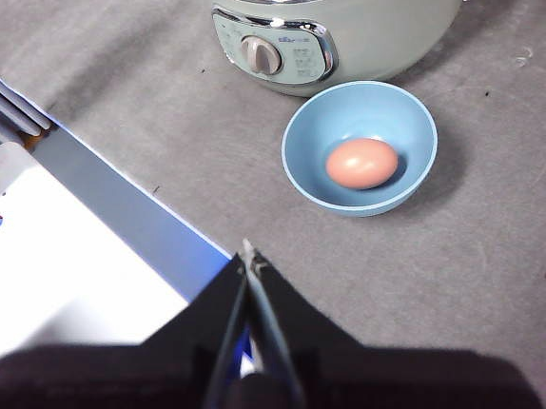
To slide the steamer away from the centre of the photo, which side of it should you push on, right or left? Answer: Left.
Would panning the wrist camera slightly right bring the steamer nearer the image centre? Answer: Yes.
